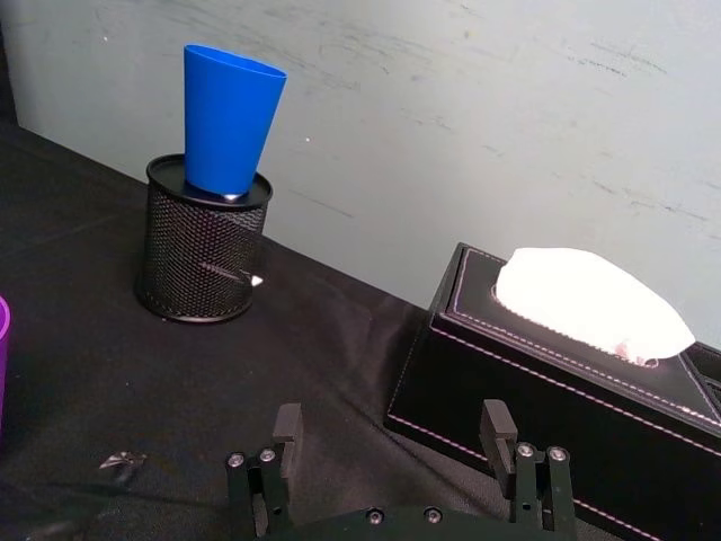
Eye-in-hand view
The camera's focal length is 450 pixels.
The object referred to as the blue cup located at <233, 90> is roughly 9.3 cm long.
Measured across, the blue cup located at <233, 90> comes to 5.1 cm.
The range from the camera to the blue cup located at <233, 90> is 25.5 cm.
